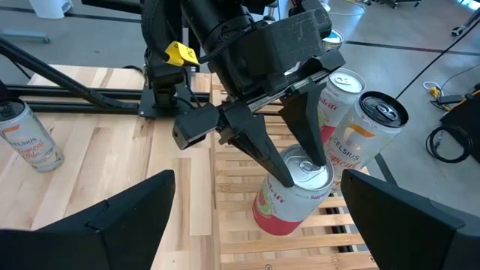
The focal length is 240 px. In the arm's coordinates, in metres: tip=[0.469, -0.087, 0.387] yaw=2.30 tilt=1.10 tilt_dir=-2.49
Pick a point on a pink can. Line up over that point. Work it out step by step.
Pink can: pixel (292, 196)
Spot straight below the gripper: below the image
Offset right in the image ≈ 0.057 m
Offset up in the image ≈ 0.051 m
Image right, in the arm's axes = (cos(yaw), sin(yaw)) = (cos(2.30), sin(2.30)) = (-0.666, 0.746)
Image up, in the arm's axes = (-sin(yaw), cos(yaw)) = (-0.746, -0.666)
Move = offset right × image right + offset up × image up = 0.057 × (-0.666, 0.746) + 0.051 × (-0.746, -0.666) = (-0.076, 0.009) m
Goal = tip + move = (0.469, -0.087) + (-0.076, 0.009) = (0.393, -0.078) m
Distance to move = √((-0.076)² + 0.009²) = 0.077 m
Lined up before the move (within 0.02 m)? 0.077 ≥ 0.02, so no
